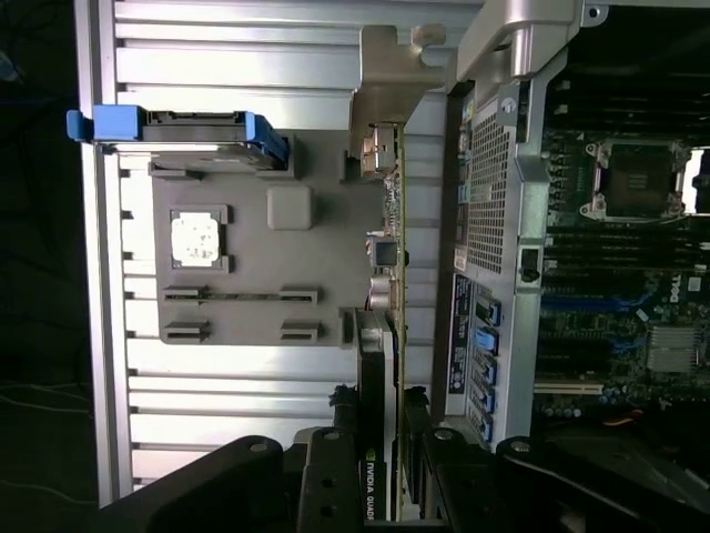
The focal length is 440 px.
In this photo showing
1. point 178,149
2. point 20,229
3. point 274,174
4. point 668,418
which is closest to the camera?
point 178,149

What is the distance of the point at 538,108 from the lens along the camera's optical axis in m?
0.266

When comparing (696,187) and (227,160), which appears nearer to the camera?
(227,160)

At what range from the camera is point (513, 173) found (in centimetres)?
26.9

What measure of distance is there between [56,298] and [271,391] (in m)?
1.228

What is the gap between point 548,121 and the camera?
1.298 ft

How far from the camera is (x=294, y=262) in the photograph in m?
0.431

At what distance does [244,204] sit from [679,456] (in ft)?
1.456

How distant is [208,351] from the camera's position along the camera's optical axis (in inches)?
17.57

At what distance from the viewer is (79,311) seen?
4.427 ft

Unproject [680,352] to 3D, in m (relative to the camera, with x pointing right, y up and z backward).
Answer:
(0.318, -0.079, -0.421)

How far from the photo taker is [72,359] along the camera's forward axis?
4.519 ft

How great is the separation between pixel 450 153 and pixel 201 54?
25.3cm

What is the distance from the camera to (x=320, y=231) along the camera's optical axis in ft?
1.401

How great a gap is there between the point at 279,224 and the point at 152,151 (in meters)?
0.092

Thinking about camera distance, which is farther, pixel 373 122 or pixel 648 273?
pixel 648 273

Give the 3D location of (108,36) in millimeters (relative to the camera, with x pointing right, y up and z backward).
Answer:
(-232, 223, -408)

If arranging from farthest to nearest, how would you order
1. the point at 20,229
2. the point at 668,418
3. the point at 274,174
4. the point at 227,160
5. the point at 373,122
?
the point at 20,229 → the point at 668,418 → the point at 274,174 → the point at 227,160 → the point at 373,122

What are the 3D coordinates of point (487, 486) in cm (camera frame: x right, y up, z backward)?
(2.6, -4.1, -8.3)

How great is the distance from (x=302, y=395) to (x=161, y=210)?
0.760 feet

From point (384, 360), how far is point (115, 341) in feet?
1.314

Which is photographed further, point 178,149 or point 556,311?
point 556,311

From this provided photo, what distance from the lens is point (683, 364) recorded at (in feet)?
1.390
